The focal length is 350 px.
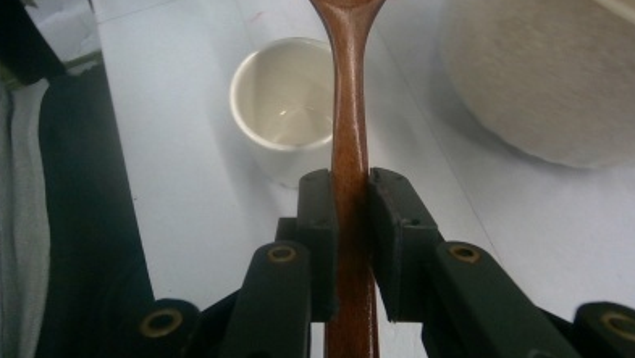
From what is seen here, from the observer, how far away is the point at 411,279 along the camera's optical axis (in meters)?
0.074

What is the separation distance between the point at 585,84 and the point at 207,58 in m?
0.227

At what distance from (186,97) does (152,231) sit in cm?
9.5

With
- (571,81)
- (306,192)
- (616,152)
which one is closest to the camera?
(306,192)

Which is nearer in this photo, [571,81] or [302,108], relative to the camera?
[571,81]

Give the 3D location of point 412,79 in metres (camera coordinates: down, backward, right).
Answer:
(-0.070, -0.247, 0.067)

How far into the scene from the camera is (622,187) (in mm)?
220

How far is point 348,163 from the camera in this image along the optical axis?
0.095 meters

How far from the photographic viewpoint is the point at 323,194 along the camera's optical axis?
87mm

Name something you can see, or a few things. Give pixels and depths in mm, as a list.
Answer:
- empty cup (281,107): 225 mm
- spoon handle (349,131): 96 mm

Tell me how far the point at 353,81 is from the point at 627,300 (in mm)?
220

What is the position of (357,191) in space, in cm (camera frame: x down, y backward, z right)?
(0.3, -9.4, 1.1)

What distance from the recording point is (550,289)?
20.3 centimetres

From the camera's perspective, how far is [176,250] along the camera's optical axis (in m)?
0.214

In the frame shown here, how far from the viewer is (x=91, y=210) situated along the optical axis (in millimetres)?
294

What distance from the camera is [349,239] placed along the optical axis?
91 millimetres

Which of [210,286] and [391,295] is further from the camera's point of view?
[210,286]

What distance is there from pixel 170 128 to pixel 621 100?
245 millimetres
